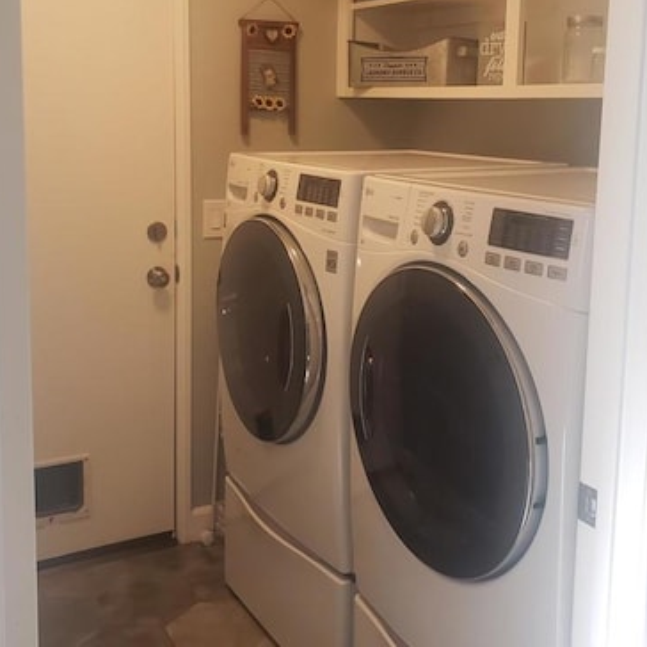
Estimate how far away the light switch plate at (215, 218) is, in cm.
276.6
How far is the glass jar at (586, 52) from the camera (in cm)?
201.8
